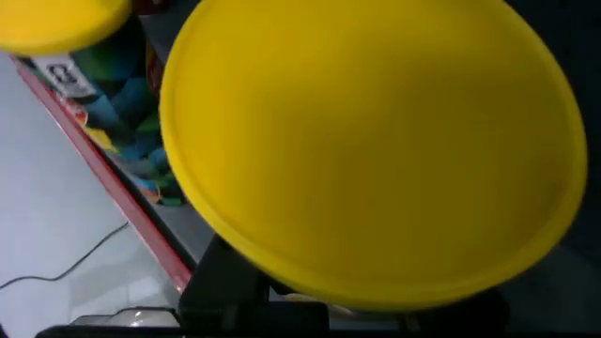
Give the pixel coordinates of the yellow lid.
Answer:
[377, 141]

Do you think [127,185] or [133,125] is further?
[127,185]

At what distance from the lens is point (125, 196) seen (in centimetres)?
32.2

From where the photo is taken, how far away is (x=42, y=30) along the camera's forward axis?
128 millimetres

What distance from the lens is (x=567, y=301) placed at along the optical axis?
0.295 m

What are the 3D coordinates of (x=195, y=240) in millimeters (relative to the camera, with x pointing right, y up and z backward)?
(-101, -70, -301)

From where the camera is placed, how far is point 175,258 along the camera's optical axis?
29.5 centimetres

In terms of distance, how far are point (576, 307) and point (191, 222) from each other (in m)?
0.381

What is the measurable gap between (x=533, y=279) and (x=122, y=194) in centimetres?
42.9

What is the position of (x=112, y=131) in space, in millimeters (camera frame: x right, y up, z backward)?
(-113, 23, -185)

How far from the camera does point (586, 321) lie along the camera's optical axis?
0.287 meters

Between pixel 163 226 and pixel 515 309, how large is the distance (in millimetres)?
348

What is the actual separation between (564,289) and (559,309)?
0.071 ft

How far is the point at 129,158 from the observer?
0.214 m

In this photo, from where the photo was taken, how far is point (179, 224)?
30.8 centimetres

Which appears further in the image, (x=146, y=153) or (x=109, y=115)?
(x=146, y=153)

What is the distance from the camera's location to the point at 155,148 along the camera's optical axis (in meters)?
0.219

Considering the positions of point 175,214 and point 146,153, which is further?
point 175,214
